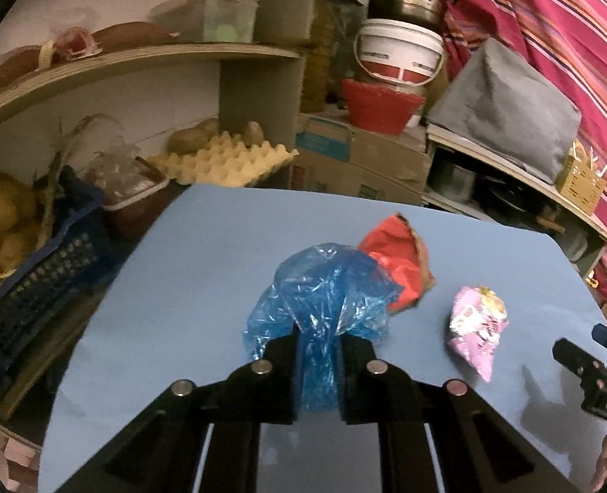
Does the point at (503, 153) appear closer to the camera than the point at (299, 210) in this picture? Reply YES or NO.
NO
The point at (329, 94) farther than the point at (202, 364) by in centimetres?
66.0 cm
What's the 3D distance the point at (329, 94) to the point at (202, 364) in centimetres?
93.6 cm
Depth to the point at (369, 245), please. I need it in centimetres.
23.5 cm
